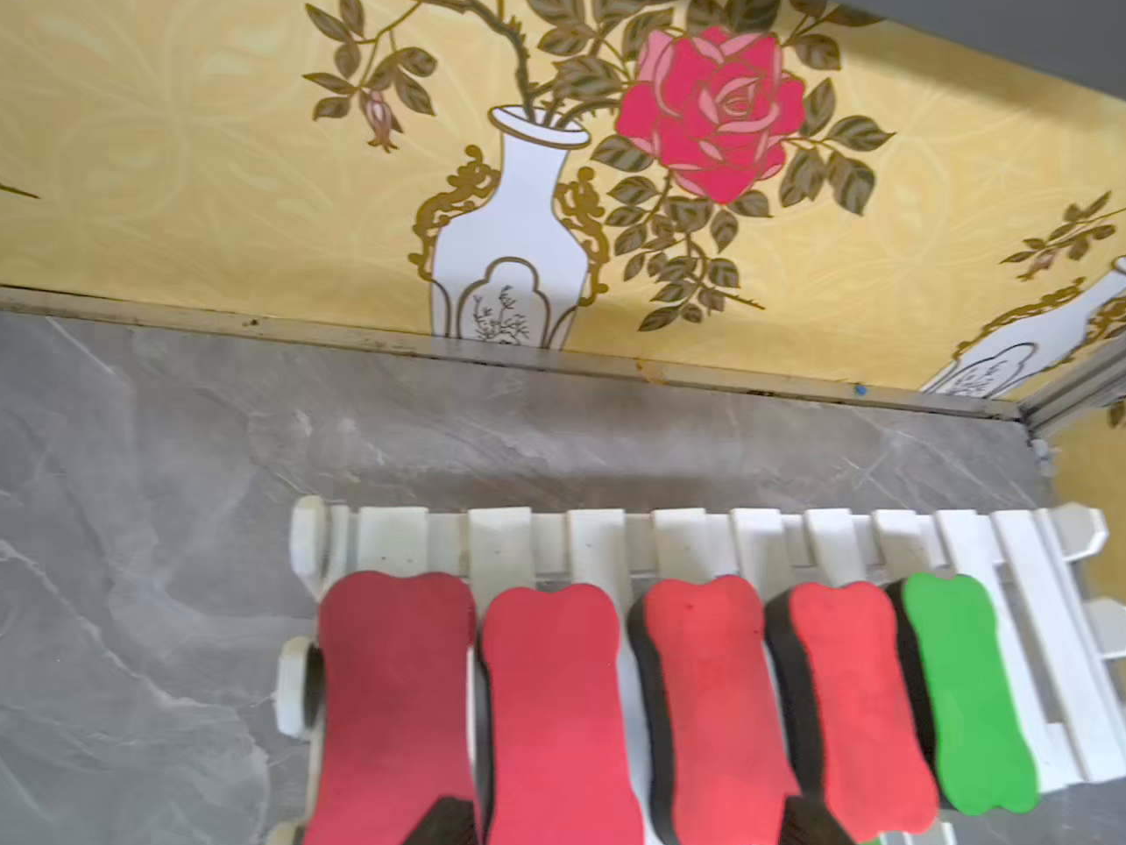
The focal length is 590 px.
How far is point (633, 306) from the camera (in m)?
0.54
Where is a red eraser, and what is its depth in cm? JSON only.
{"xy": [394, 626], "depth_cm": 15.1}
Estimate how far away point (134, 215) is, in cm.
41.6
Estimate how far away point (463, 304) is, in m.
0.53
